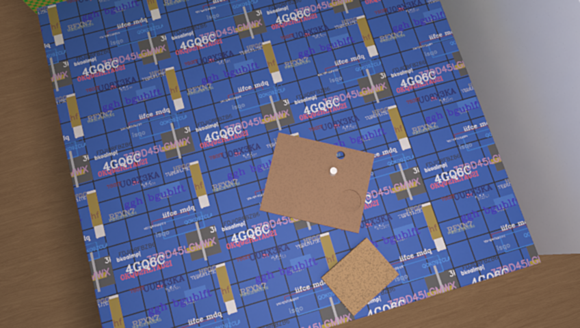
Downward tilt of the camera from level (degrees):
78
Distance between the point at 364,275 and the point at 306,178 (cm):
23.8
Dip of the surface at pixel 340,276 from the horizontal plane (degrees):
0
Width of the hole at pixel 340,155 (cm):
1.9
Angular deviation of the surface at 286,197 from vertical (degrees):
90
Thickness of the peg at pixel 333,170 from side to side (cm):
1.4
